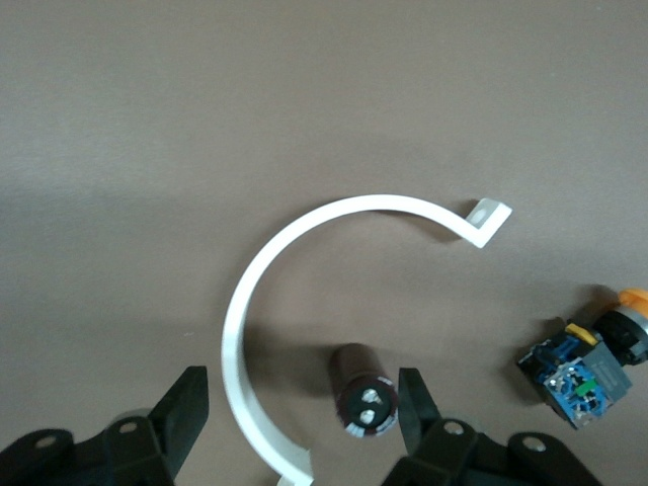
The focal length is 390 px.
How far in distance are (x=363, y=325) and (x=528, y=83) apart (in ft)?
0.533

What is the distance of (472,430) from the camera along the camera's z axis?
0.357ft

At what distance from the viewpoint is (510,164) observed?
0.219 meters

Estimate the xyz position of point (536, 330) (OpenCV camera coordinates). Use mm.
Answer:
(122, 49, 228)

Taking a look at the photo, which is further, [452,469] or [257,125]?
[257,125]

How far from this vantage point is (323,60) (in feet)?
0.678

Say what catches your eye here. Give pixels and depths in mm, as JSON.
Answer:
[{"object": "capacitor", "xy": [367, 396], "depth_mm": 172}, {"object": "white curved clip", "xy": [301, 226], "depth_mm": 187}]

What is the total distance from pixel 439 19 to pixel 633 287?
0.625ft

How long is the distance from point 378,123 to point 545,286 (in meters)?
0.134

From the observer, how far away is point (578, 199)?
22.3 centimetres

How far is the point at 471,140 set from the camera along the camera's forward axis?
216 millimetres

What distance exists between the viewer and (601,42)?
0.713 ft

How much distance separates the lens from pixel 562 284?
0.227m

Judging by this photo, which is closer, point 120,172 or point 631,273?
point 120,172

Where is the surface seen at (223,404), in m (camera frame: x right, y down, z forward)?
(-0.058, 0.087, 0.217)

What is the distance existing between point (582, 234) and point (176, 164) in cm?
23.1

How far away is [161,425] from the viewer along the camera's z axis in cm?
11.7

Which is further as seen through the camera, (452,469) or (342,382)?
(342,382)
